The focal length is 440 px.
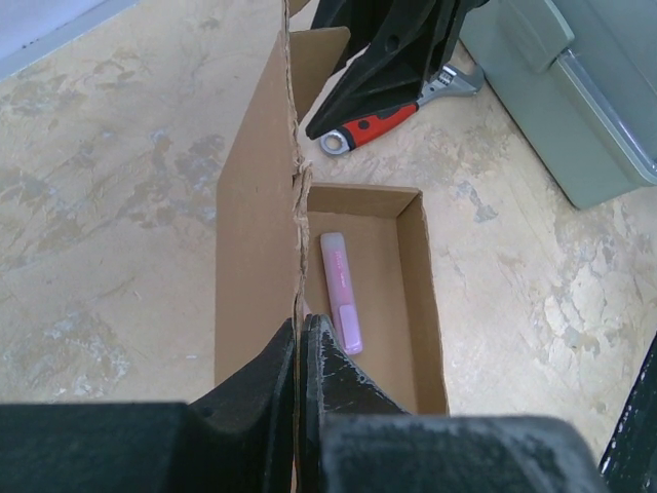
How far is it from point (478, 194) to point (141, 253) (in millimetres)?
374

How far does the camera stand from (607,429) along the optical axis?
0.455 m

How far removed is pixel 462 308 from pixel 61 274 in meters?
0.386

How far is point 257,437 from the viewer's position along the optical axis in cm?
6.0

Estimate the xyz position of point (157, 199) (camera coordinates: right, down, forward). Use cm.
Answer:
(-16.5, -4.5, 42.8)

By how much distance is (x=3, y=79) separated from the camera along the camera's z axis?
0.435 meters

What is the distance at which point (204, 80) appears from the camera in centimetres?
48.5

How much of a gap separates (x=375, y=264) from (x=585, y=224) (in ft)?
0.947

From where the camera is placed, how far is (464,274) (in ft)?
1.567

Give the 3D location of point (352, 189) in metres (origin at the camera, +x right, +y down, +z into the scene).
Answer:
(0.023, -0.055, 0.426)

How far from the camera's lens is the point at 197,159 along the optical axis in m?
0.451

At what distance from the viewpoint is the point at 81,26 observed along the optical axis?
47.8 centimetres

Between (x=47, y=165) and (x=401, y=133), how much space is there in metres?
0.372

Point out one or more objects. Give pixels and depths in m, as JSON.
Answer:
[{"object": "pink marker", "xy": [343, 309], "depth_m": 0.411}]

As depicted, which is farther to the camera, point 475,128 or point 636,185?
point 475,128

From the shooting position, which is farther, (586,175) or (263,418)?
(586,175)

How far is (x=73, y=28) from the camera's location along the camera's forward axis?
1.556ft

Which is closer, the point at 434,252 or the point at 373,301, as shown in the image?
the point at 373,301
